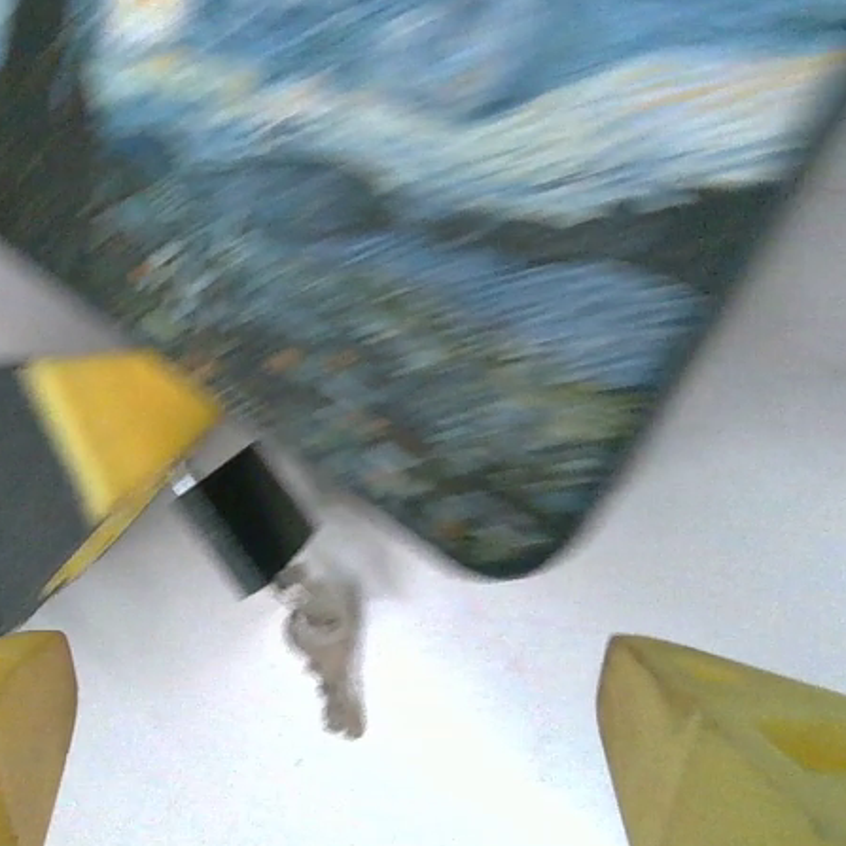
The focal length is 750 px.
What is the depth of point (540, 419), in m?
0.10
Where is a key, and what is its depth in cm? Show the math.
Position in the image: (328, 661)
Edges: (313, 560), (345, 737)
Size in pixels = √((345 − 313)² + (737 − 560)²) = 180 px
Physical size ≈ 4.8 cm
Depth = focal length × physical size / size in pixels = 750 × 4.8 / 180 = 20.0 cm
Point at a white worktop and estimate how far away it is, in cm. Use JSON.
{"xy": [786, 519], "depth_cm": 15.2}
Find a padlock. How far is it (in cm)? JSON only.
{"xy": [246, 513], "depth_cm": 16.8}
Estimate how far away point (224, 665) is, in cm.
21.9
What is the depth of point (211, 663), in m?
0.22
